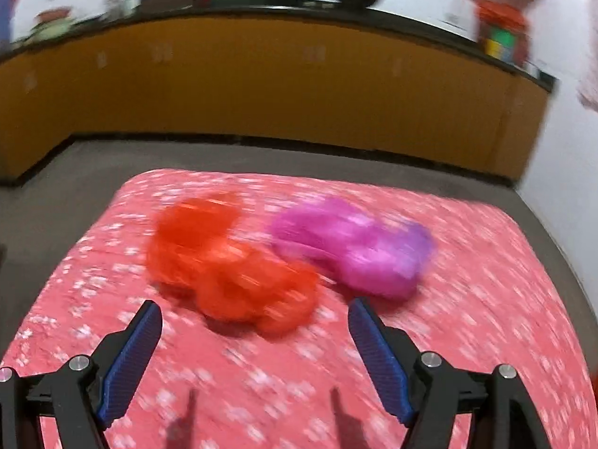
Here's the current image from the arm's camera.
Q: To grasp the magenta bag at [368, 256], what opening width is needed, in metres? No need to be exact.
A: 0.06 m
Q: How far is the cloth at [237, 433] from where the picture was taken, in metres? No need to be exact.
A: 0.14 m
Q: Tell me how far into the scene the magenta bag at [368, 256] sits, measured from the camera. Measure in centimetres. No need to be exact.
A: 19 cm
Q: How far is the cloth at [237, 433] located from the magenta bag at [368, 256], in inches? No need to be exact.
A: 6 in
